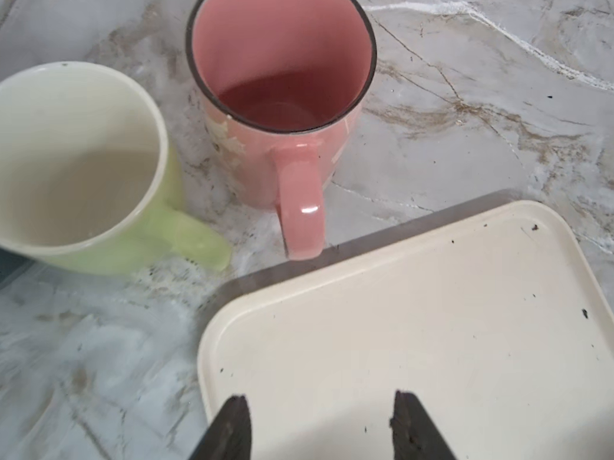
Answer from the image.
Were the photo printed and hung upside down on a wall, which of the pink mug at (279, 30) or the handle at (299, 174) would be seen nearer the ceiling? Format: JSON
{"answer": "the handle"}
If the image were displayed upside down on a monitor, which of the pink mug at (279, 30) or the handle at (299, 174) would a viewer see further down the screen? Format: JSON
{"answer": "the pink mug"}
